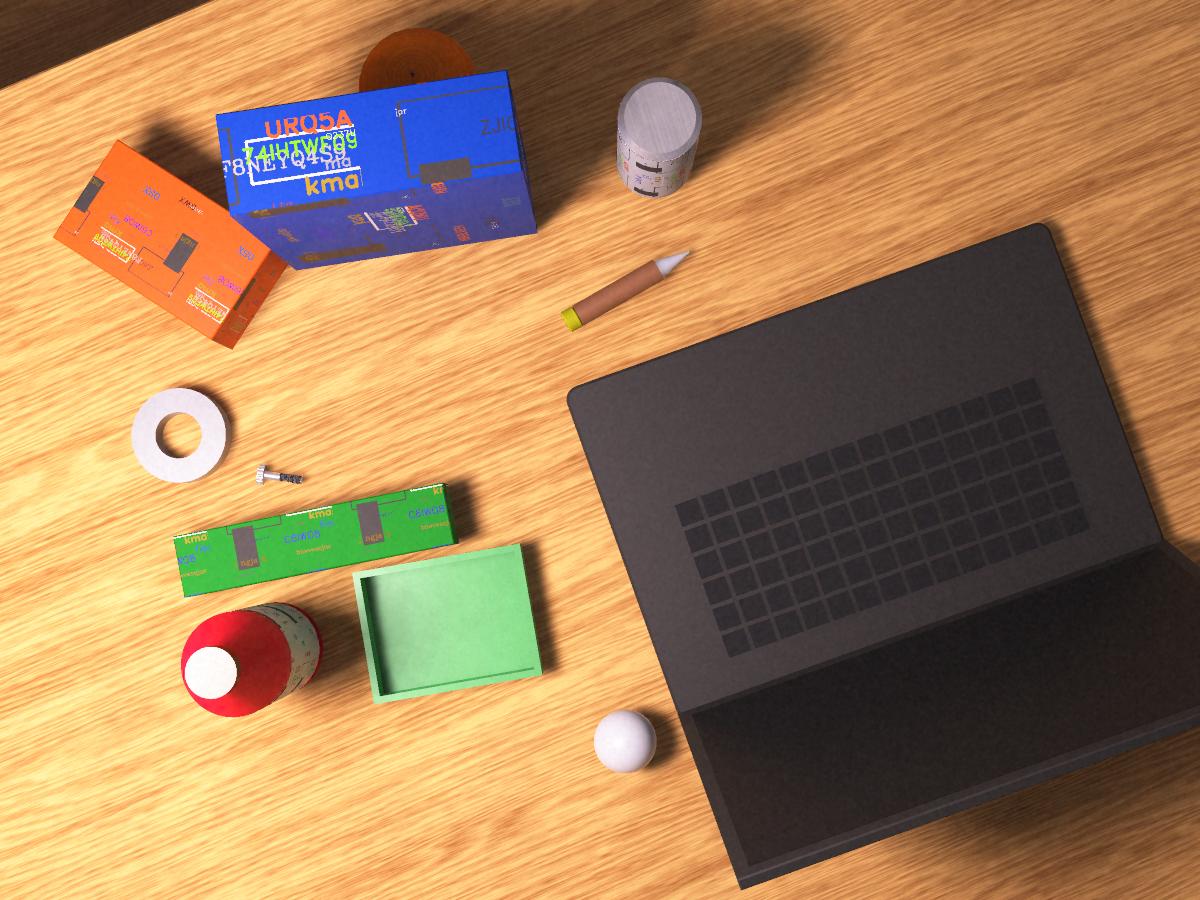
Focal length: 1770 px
The depth of the point at (628, 114) is 110.6 centimetres.
As the crow flies, the ball at pixel (625, 741) to the point at (819, 419) is 25.7 centimetres.
Looking through the camera, the can at pixel (657, 136) is about 110.6 centimetres away.
The camera depth at the bottle at pixel (250, 658) is 105.5 centimetres.
The ball at pixel (625, 741) appears at a camera distance of 118.0 centimetres.
A straight line from the bottle at pixel (250, 658) to the can at pixel (657, 136) would be 40.6 centimetres long.
